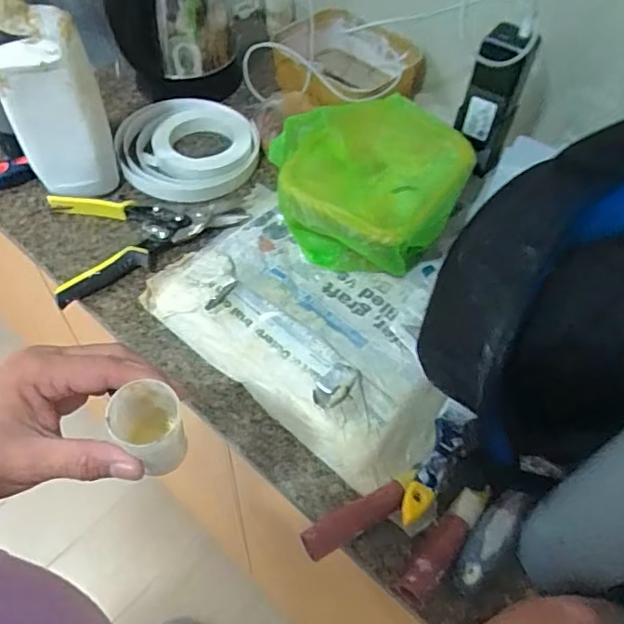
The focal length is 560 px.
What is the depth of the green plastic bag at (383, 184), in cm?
63.9
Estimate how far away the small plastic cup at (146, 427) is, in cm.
33.5
